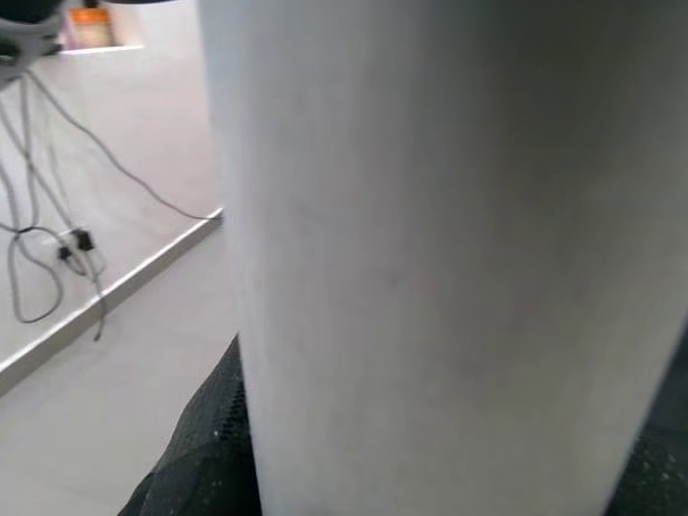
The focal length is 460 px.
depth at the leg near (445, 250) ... 4.7 cm
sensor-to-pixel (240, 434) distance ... 6.5 cm
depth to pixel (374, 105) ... 4.4 cm
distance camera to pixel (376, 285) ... 5.0 cm
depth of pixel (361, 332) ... 5.2 cm
